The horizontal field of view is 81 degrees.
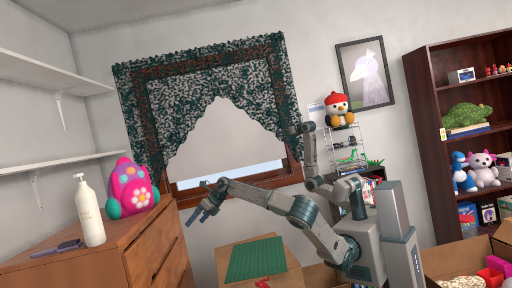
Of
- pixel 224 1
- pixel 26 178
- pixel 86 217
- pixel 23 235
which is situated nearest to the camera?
pixel 86 217

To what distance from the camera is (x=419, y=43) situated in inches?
88.40

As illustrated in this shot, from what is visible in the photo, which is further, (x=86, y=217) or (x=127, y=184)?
(x=127, y=184)

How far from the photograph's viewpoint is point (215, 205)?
1249 millimetres

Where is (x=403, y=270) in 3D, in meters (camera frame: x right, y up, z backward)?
(0.642, -0.550, -1.300)

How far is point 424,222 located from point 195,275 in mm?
1788

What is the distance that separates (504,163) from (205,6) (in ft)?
7.800

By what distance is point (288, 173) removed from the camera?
2235mm

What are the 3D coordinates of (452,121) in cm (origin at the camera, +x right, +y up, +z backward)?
(136.2, 15.6, -207.1)

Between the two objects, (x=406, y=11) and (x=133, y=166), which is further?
(x=406, y=11)

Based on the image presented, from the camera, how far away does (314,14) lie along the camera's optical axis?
86.14 inches

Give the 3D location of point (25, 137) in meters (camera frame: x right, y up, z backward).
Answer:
(-1.122, 0.032, -1.454)

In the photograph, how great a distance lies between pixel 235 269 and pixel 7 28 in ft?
5.449

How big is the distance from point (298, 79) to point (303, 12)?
48.7 centimetres

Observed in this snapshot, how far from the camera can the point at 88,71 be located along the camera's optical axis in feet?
6.907

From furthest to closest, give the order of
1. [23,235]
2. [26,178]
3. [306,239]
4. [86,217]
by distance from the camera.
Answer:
[306,239] > [26,178] > [23,235] > [86,217]

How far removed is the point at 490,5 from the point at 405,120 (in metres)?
1.087

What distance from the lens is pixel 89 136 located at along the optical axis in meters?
2.081

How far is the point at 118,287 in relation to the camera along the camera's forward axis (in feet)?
3.596

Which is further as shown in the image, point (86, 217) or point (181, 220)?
point (181, 220)

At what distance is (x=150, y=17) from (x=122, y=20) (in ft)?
0.615

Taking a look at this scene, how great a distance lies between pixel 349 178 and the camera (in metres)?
1.487

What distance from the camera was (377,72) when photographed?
2.224 metres
